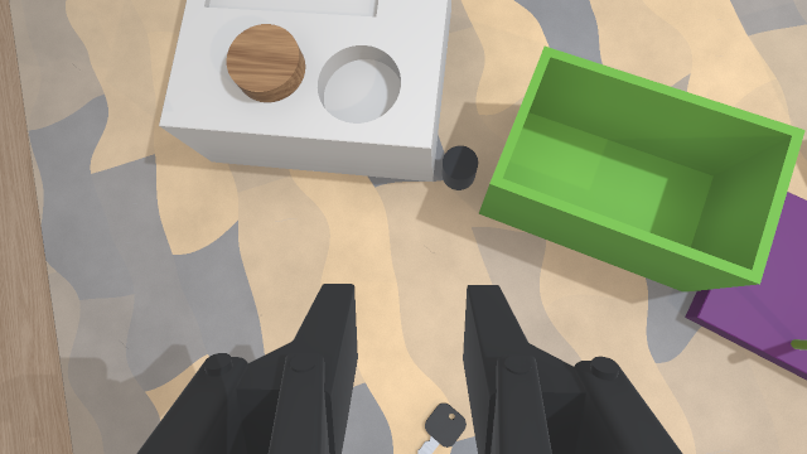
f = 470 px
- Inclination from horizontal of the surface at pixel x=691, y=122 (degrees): 90
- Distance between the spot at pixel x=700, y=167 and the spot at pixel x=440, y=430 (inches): 10
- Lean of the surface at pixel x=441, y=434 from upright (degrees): 89
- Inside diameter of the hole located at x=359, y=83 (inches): 2
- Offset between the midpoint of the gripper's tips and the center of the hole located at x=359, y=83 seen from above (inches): 6
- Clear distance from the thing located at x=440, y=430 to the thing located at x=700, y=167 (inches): 5
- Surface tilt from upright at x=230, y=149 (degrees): 0
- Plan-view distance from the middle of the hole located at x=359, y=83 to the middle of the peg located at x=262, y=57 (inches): 2
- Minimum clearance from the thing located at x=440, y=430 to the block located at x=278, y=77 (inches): 6
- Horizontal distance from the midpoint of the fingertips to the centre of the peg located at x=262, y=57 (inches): 7
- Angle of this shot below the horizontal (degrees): 78
